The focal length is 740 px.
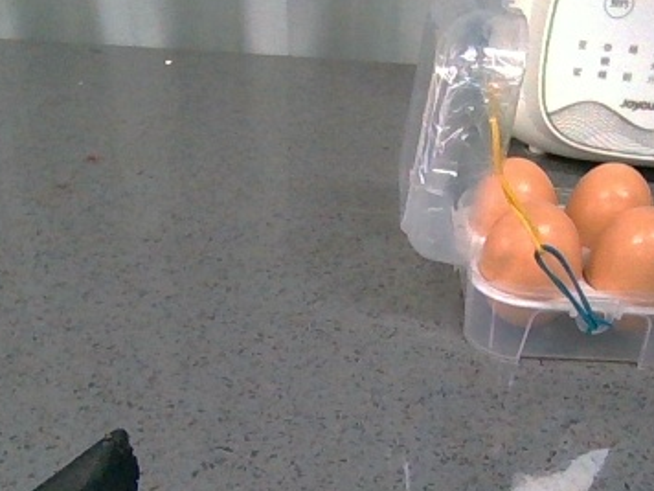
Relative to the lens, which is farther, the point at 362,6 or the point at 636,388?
the point at 362,6

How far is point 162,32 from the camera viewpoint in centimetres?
76.8

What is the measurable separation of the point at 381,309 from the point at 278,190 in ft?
0.49

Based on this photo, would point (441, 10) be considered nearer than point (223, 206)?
Yes

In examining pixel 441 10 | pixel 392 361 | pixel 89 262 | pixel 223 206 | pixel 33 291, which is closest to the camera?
pixel 441 10

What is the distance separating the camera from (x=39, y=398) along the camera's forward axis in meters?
0.29

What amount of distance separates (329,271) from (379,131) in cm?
21.9

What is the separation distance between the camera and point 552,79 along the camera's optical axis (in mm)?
467

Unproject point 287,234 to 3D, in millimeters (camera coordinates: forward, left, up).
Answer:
(415, 22, 6)

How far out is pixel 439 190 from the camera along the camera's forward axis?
11.64 inches

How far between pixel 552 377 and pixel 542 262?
0.05 m

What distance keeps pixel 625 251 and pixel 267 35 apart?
21.35 inches

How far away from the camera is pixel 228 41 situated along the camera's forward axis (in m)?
0.77

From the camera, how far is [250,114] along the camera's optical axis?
23.51 inches

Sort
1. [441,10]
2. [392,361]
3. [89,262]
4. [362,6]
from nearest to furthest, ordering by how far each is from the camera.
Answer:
[441,10] < [392,361] < [89,262] < [362,6]

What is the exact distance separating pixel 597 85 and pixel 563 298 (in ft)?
0.72

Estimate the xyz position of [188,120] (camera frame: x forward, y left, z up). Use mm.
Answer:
(583, 106, 95)

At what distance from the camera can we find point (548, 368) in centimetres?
30.8

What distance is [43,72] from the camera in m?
0.69

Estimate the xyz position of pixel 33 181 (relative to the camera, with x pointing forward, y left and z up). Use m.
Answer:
(0.471, 0.182, 0.039)

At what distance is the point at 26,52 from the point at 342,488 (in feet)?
2.10

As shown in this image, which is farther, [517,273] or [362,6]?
[362,6]

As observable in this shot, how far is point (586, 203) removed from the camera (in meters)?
0.34
